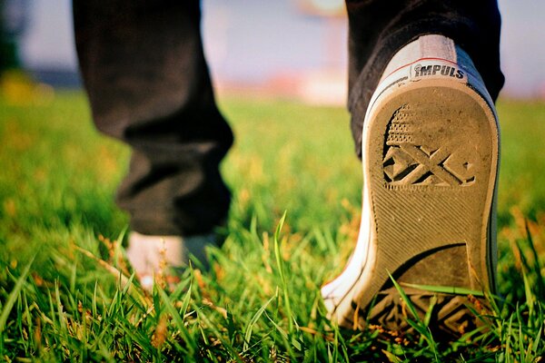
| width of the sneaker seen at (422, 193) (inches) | 3.5 |
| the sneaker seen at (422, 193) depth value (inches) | 17.0 |
